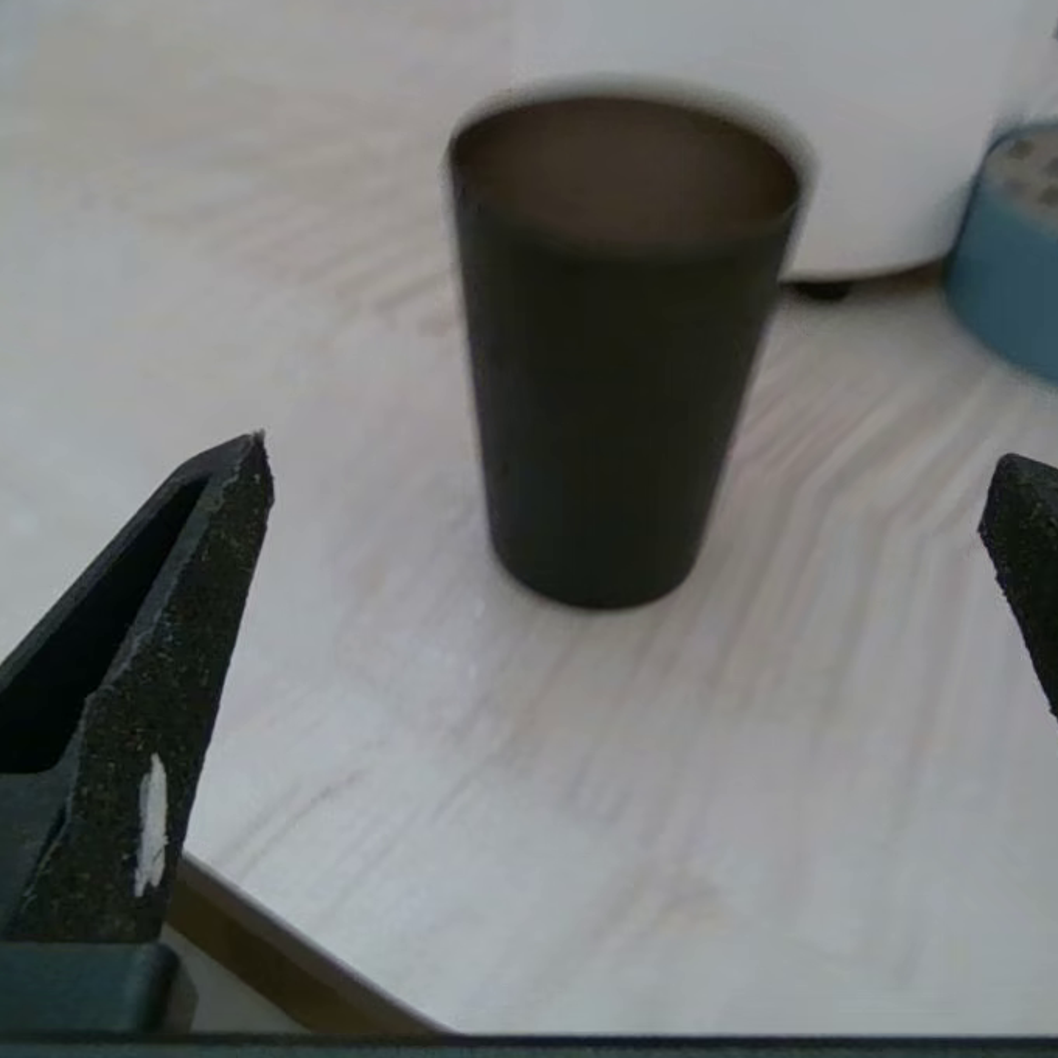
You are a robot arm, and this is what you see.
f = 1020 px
Quick one: is the dark tumbler cup @ column 628, row 193 under 6.9 in wide? Answer yes or no. -> Yes.
From where this photo was taken, how far away is the dark tumbler cup @ column 628, row 193? [inches] -> 9.9
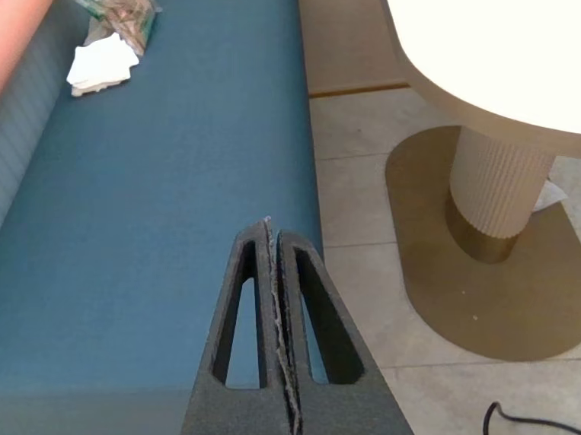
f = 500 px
Quick one: is the table pedestal @ column 501, row 281 under 10 in wide? Answer yes or no. -> No.
From where this photo was taken, how far away is the table pedestal @ column 501, row 281? [inches] -> 41.0
